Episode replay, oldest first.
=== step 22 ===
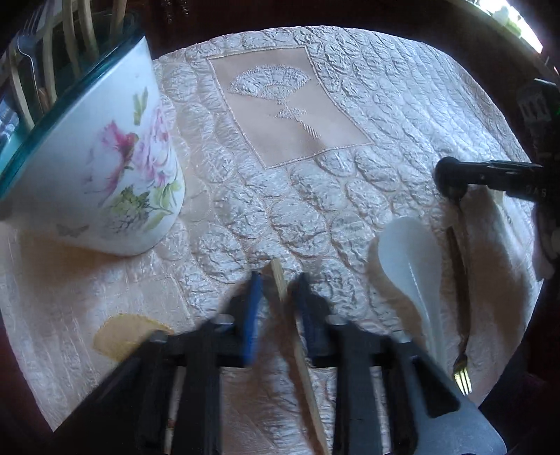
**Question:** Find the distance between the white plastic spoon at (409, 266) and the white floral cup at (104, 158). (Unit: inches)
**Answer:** 6.8in

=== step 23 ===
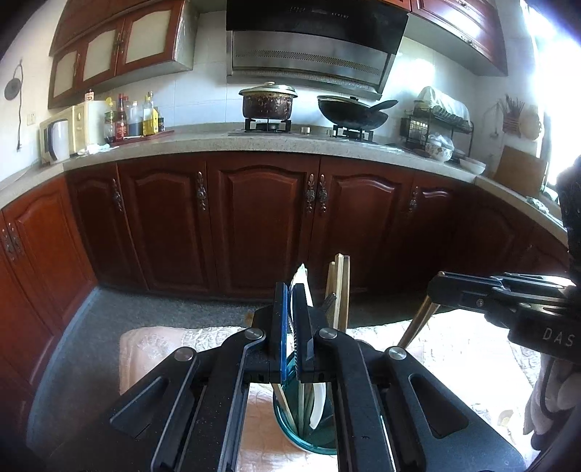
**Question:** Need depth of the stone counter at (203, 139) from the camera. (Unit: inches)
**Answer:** 26.2in

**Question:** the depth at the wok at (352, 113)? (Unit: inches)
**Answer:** 31.8in

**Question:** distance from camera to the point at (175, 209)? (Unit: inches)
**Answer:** 31.4in

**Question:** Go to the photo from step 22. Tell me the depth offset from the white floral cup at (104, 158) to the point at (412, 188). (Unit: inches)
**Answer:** 3.7in

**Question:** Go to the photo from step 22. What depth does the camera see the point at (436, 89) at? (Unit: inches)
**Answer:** 8.2in

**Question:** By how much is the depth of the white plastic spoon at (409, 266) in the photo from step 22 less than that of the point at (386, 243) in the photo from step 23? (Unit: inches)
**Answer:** 32.0in

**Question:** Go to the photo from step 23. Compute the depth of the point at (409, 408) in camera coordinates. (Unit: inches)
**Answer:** 1.6in

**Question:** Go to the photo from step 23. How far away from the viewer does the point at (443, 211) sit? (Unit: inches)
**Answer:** 34.3in

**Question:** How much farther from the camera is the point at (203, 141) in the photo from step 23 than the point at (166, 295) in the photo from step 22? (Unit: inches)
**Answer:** 21.6in

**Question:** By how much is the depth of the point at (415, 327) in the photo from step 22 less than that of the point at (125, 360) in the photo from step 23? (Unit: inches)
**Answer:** 5.5in

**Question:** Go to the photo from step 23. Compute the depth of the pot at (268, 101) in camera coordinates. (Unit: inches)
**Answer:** 30.4in

